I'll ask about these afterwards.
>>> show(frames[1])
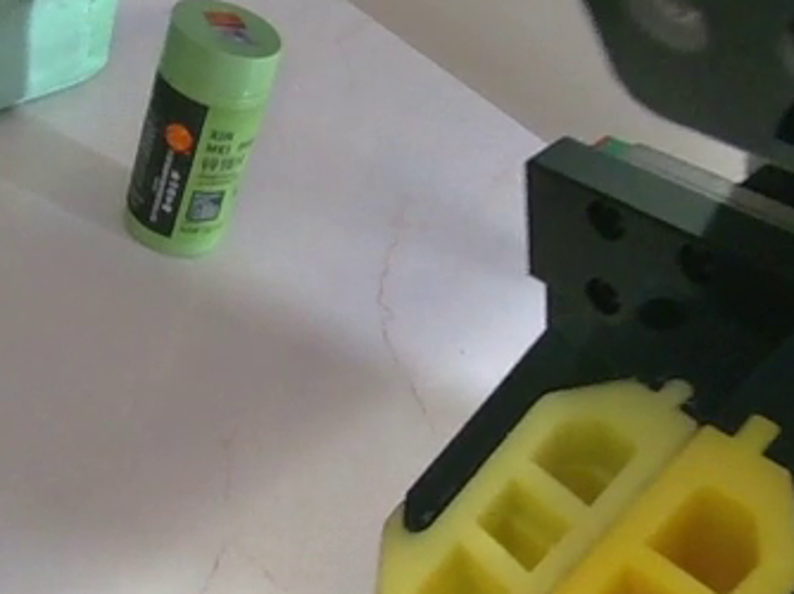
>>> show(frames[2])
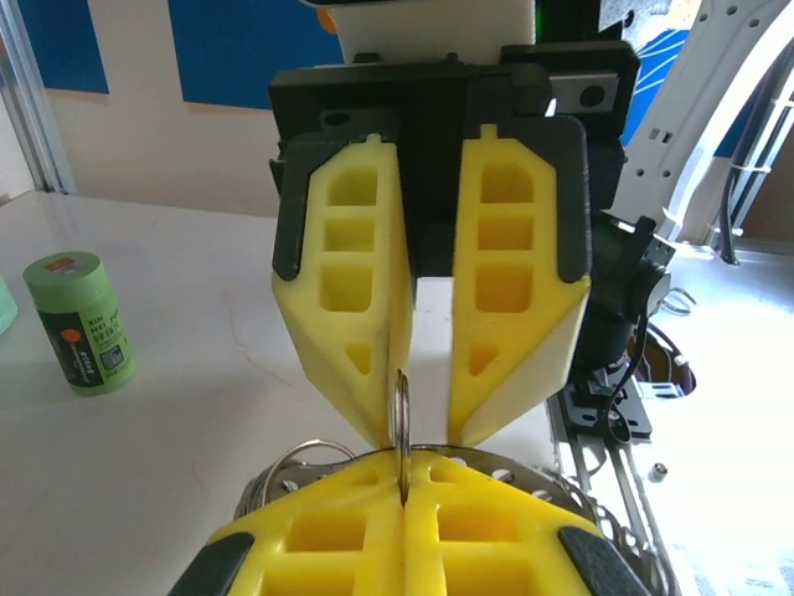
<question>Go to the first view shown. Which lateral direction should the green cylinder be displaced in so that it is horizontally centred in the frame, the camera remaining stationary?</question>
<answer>Right.</answer>
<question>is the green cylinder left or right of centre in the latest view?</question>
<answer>Left.</answer>
